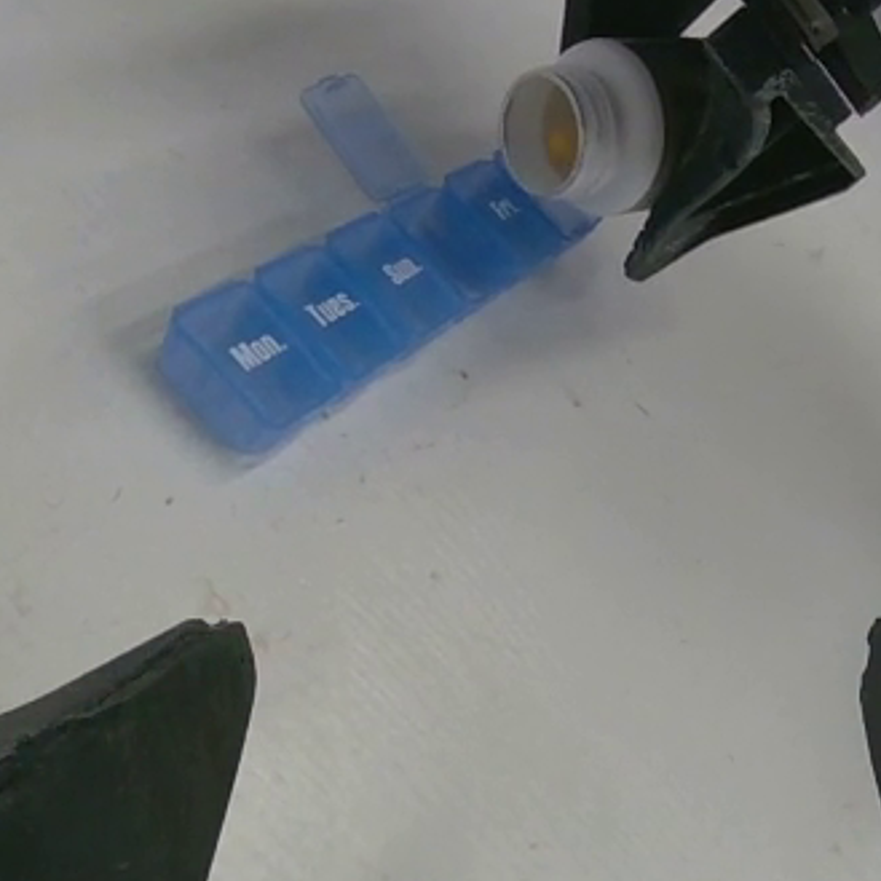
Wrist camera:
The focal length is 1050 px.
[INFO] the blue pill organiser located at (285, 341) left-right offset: Left by 6.8 centimeters
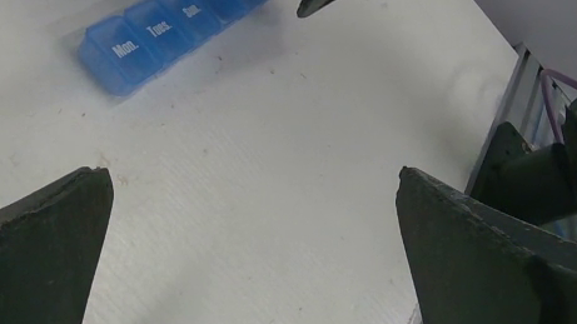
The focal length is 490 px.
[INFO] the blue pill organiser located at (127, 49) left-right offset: Left by 6.8 centimeters
